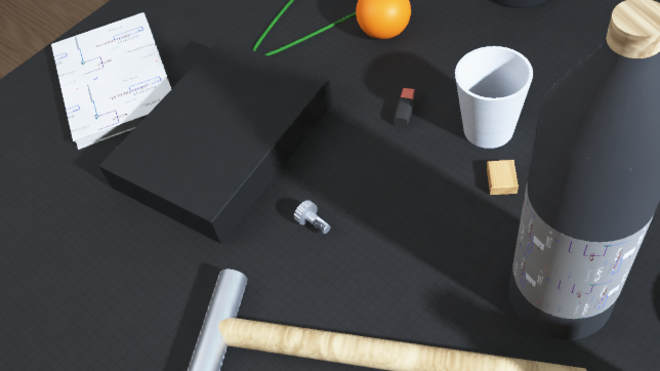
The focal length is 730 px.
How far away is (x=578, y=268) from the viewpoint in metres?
0.524

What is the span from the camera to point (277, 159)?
750mm

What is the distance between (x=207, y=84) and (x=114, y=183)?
0.482 feet

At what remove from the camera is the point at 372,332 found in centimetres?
64.2

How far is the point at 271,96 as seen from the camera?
776 millimetres

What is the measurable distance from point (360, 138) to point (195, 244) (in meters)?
0.206

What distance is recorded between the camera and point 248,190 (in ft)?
2.373

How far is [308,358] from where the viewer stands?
625 mm

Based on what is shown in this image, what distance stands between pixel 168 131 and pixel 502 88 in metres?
0.347

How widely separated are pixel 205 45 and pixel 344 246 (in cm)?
34.5

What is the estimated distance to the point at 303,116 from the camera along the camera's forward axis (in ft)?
2.510

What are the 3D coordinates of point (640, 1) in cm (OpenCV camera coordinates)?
(16.9, -10.0, 40.4)

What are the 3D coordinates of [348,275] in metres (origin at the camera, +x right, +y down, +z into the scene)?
(0.018, 0.084, 0.680)

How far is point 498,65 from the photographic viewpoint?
0.731 meters

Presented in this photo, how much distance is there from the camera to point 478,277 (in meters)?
0.663

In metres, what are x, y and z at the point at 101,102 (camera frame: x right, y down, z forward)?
(-0.261, -0.095, 0.836)

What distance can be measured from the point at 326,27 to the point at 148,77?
8.65 inches
